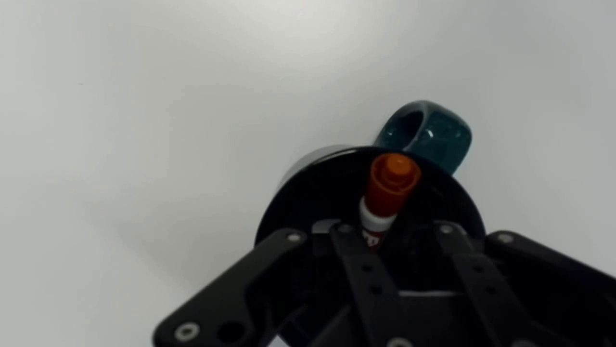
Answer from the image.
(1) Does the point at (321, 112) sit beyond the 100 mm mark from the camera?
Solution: yes
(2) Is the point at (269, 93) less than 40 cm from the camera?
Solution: yes
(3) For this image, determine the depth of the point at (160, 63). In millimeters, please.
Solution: roughly 218 mm
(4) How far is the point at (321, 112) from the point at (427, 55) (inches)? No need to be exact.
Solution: roughly 3 in
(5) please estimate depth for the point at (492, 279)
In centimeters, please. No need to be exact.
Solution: roughly 9 cm
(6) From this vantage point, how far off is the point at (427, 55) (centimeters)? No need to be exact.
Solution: roughly 23 cm
